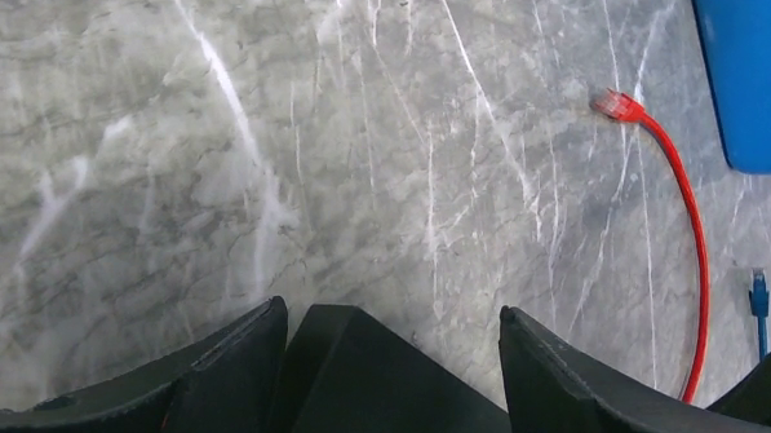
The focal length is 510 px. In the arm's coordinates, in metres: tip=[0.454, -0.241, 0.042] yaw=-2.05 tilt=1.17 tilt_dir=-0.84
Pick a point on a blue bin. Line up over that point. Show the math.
Blue bin: at (762, 45)
Spot straight below the gripper: (389, 315)
Offset right in the image: about 0.319 m
Offset up in the image: about 0.206 m
Image right, in the arm's axes = (cos(yaw), sin(yaw)) = (cos(-2.05), sin(-2.05)) = (-0.461, -0.887)
Image up, in the arm's axes = (-sin(yaw), cos(yaw)) = (0.887, -0.461)
Move = offset right * image right + offset up * image up = 0.319 * (-0.461, -0.887) + 0.206 * (0.887, -0.461) = (0.036, -0.378) m
New position = tip + move = (0.454, -0.241) + (0.036, -0.378) = (0.490, -0.619) m
Distance to move = sqrt(0.036^2 + (-0.378)^2) = 0.380 m
Lined up to begin with (within 0.02 m)? 0.380 >= 0.02, so no
